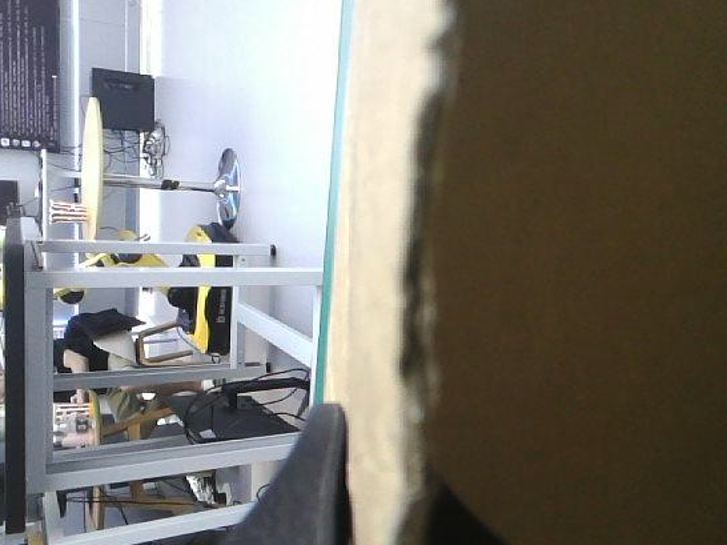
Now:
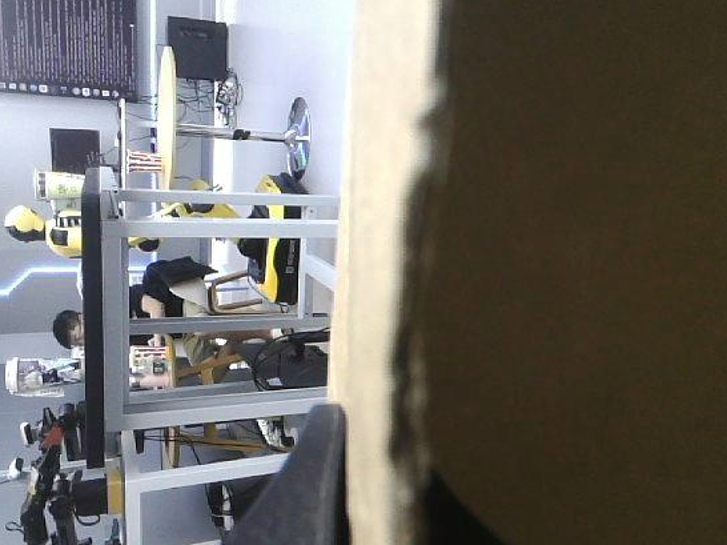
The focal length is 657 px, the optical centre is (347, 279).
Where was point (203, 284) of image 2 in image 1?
[129, 336]
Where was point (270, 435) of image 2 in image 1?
[202, 491]
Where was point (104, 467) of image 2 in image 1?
[25, 531]
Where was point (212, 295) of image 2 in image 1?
[139, 347]
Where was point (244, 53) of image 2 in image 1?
[171, 106]
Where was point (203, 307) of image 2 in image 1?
[129, 360]
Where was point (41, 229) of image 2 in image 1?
out of view
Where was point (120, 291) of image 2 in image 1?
[44, 344]
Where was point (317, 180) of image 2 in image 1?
[248, 229]
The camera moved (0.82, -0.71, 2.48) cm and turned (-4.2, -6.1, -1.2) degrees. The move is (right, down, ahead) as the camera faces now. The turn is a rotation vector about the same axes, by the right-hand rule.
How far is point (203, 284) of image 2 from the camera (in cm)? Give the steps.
Same point in image 1: (129, 336)
Lens distortion: small
Corrected for the turn = (129, 336) rotated by (4.2, 6.1, 1.2) degrees = (204, 283)
Parallax in x = 204 − 203 = 1 px, too small to triangulate
Estimated depth ≈ 356.5 cm
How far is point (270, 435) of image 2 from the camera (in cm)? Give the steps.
Same point in image 1: (202, 491)
Lens distortion: small
Corrected for the turn = (202, 491) rotated by (4.2, 6.1, 1.2) degrees = (272, 433)
Parallax in x = 272 − 270 = 2 px, too small to triangulate
Estimated depth ≈ 351.8 cm
